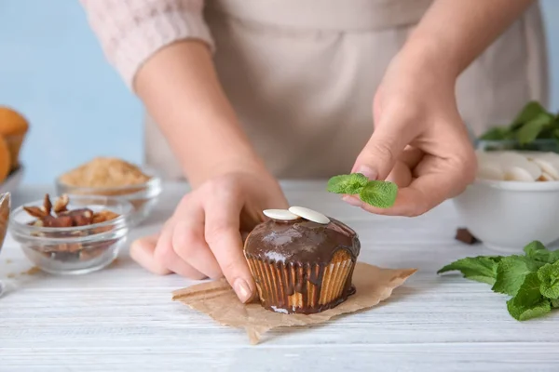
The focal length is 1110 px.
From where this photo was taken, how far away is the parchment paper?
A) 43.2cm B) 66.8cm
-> B
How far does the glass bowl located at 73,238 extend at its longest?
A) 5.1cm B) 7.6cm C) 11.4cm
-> B
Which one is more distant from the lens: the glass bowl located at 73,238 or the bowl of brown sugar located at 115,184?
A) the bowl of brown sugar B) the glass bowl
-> A
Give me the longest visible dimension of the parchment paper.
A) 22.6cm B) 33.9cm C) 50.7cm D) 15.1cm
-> D
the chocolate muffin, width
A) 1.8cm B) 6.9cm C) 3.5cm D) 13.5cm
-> B
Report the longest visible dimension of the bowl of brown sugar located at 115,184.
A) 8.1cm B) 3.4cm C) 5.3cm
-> A
